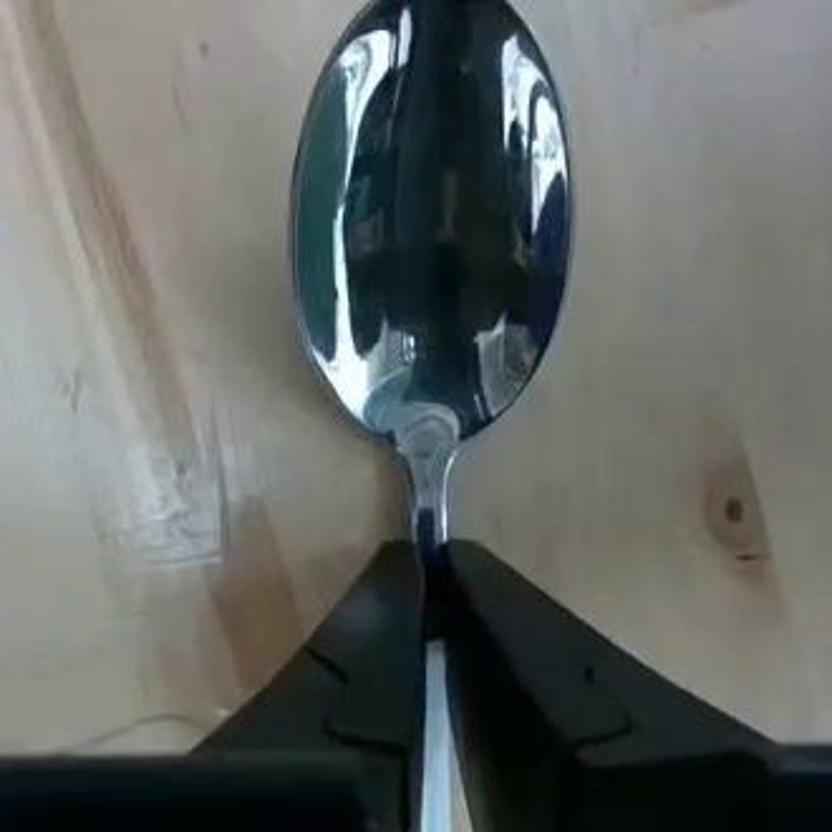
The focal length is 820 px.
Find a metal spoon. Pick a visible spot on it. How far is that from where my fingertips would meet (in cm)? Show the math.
Where the fingertips would meet: pixel (449, 589), depth ≈ 10.9 cm
Metal spoon: pixel (432, 160), depth ≈ 9.1 cm
Ahead = object depth - fingertip depth = 9.1 - 10.9 = -1.8 cm
Right of the fingertips ≈ -0.4 cm
Down from the fingertips ≈ -5.1 cm
Distance = sqrt(ahead^2 + right^2 + down^2) = sqrt((-1.8)^2 + (-0.4)^2 + (-5.1)^2) = 5.4 cm
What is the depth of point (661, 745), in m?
0.06
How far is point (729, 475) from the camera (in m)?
0.10
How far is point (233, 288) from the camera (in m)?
0.10
